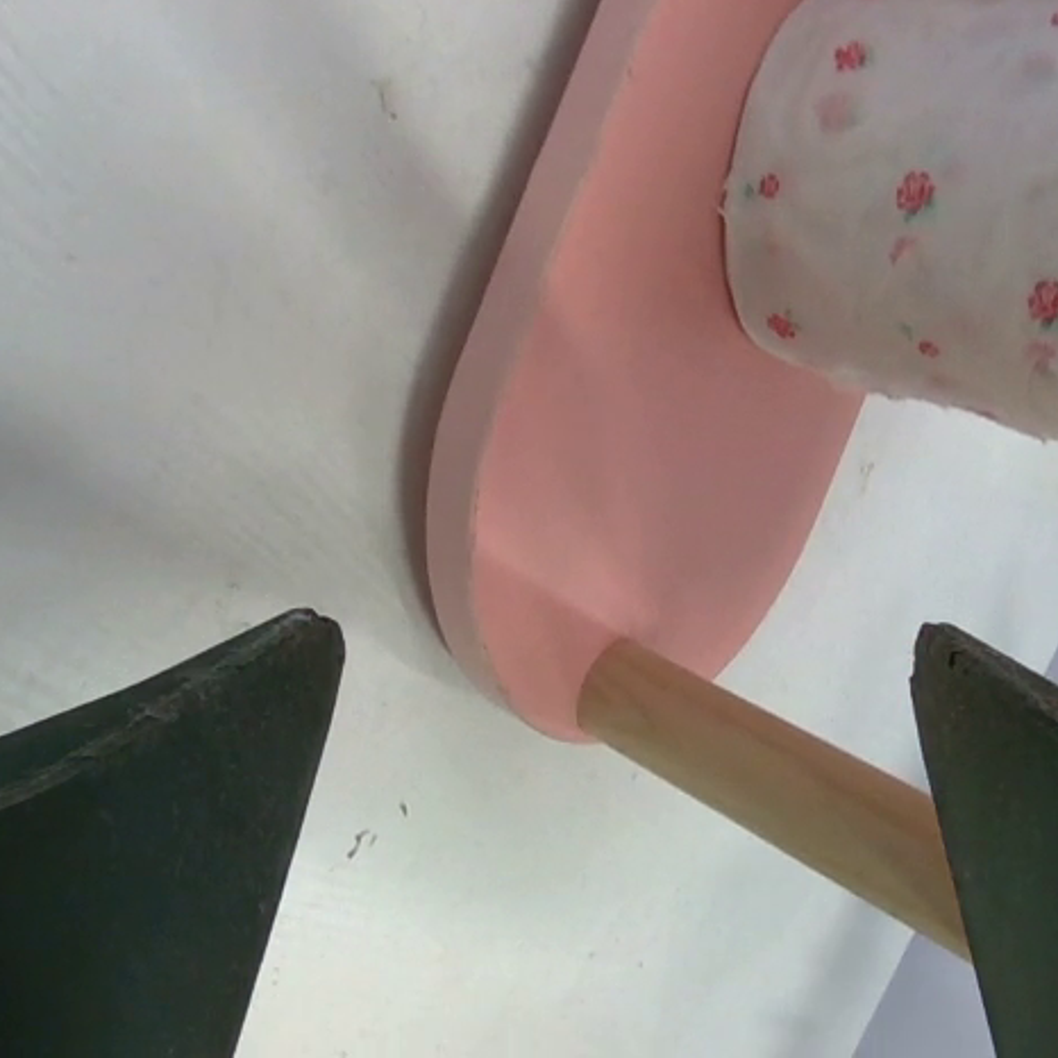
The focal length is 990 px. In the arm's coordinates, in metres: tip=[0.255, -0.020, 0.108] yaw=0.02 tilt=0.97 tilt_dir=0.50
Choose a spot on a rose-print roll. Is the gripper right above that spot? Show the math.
Rose-print roll: pixel (1025, 155)
Spot straight below the gripper: (248, 460)
Gap right in the image ~ 0.124 m
Gap up in the image ~ 0.057 m
Image right, in the arm's axes = (cos(yaw), sin(yaw)) = (cos(0.02), sin(0.02)) = (1.000, 0.020)
Image up, in the arm's axes = (-sin(yaw), cos(yaw)) = (-0.020, 1.000)
Move = gap right * image right + gap up * image up = 0.124 * (1.000, 0.020) + 0.057 * (-0.020, 1.000) = (0.123, 0.059) m
Target = tip + move = (0.255, -0.020) + (0.123, 0.059) = (0.378, 0.039) m
Length of the move = sqrt(0.123**2 + 0.059**2) = 0.136 m
Lined up (within 0.02 m)? 0.136 >= 0.02, so no
